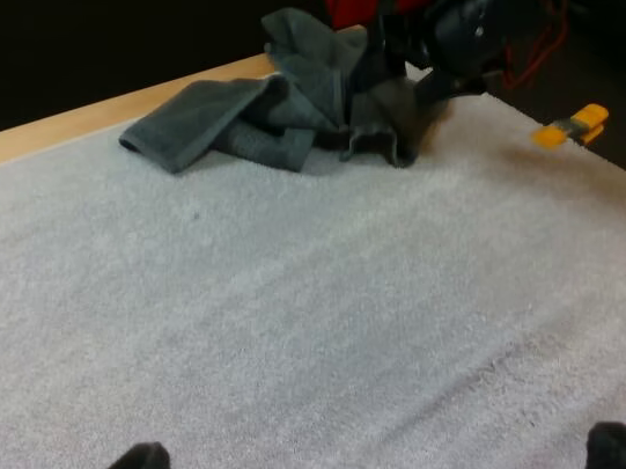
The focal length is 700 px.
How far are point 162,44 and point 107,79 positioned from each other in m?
0.081

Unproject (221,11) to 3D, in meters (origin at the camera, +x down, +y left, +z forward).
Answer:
(-0.281, 0.115, 0.897)

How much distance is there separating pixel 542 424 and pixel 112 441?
0.910 feet

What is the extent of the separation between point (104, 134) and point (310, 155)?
0.190 metres

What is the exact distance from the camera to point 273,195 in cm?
59.5

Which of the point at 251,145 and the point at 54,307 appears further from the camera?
the point at 251,145

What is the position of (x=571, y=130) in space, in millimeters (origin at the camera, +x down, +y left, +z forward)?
(-105, -261, 706)

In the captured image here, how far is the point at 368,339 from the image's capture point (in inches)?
19.64

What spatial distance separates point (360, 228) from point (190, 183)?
14.8cm

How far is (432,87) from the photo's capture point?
0.628 meters

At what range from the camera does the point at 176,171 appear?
2.073 feet

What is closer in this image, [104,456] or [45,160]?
[104,456]

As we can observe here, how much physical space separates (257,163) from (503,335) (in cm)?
27.0

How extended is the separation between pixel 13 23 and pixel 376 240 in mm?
470

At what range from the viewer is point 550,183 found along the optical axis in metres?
0.641

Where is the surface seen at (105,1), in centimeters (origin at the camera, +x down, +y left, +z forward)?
(-26.0, 23.1, 80.2)

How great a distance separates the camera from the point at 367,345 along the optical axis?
49.6 cm

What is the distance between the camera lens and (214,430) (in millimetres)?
446

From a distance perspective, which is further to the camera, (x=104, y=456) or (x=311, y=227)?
(x=311, y=227)

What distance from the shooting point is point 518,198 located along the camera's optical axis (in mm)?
621

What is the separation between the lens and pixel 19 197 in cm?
56.7
